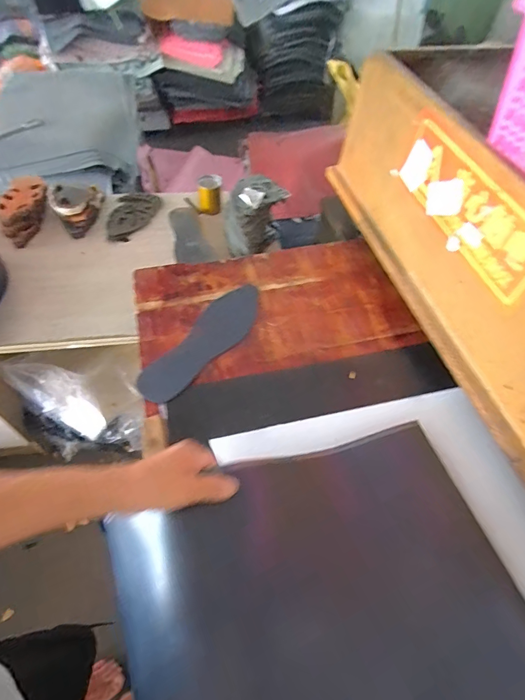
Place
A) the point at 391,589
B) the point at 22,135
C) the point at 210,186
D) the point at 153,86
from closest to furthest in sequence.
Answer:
the point at 391,589
the point at 210,186
the point at 22,135
the point at 153,86

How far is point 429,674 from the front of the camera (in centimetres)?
53.7

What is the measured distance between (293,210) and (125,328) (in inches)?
47.87

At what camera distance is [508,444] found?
572mm

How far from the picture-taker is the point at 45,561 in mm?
1265

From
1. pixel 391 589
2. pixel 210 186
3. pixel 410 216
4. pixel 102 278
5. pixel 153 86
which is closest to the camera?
pixel 391 589

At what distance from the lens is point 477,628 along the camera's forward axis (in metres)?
0.558

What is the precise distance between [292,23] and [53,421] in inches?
93.56

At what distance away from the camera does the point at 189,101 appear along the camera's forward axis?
243.3 cm

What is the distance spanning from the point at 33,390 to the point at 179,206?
0.715m

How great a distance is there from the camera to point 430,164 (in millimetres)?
641

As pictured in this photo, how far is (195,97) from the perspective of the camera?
7.989 feet

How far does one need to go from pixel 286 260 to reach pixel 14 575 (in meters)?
1.309

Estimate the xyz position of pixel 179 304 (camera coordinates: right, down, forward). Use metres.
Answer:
(-0.172, -0.095, 0.791)

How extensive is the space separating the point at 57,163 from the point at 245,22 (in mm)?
1466

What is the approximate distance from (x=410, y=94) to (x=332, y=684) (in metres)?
0.954

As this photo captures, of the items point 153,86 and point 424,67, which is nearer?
point 424,67

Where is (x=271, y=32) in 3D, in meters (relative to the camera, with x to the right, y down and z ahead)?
(0.050, -1.825, 2.188)

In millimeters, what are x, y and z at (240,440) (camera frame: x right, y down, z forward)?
(-34, 140, 591)

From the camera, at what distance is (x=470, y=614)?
572mm

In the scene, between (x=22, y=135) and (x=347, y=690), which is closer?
(x=347, y=690)

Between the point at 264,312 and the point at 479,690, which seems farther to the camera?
the point at 264,312

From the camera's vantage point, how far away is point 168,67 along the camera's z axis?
2.246 metres
